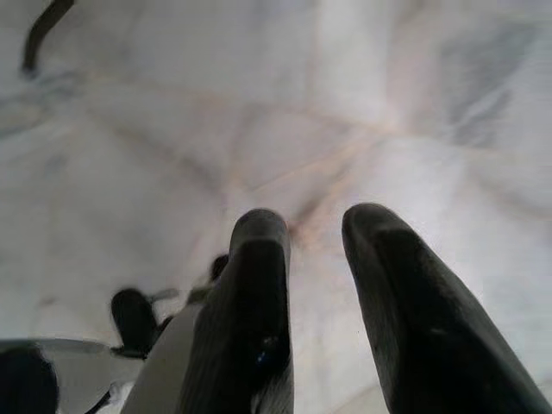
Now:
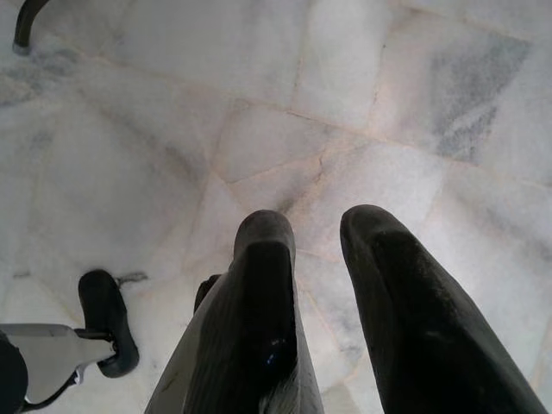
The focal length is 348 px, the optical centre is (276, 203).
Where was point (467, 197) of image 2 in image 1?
[489, 182]
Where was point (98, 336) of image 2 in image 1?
[134, 355]
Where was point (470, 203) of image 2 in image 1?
[492, 189]
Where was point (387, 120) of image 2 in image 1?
[403, 113]
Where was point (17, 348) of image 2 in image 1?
moved
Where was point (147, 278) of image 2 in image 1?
[178, 294]
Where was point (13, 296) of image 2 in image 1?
[41, 324]
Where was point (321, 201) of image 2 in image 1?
[344, 200]
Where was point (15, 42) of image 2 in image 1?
[25, 66]
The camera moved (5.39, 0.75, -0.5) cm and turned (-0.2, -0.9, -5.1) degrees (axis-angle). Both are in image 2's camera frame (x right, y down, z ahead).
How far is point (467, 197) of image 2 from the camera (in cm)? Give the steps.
Same point in image 1: (489, 182)
Lens distortion: small
Without the rotation = (489, 182) rotated by (0.2, 0.9, 5.1) degrees = (498, 200)
Disparity in x = 498 - 467 = 31 px
Pixels from centre = 498 - 276 = 222 px
Depth = (focal length × move right - pixels from centre × move ahead) / disparity = (348 × 5.39 - 222 × (-0.5)) / 31 = (1875.72 - (-111)) / 31 = 1986.72 / 31 = 64.1 cm
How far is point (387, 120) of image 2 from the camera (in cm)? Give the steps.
Same point in image 1: (403, 113)
Lens distortion: small
Without the rotation = (403, 113) rotated by (0.2, 0.9, 5.1) degrees = (417, 123)
Disparity in x = 417 - 387 = 30 px
Pixels from centre = 417 - 276 = 141 px
Depth = (focal length × move right - pixels from centre × move ahead) / disparity = (348 × 5.39 - 141 × (-0.5)) / 30 = (1875.72 - (-70.5)) / 30 = 1946.22 / 30 = 64.9 cm
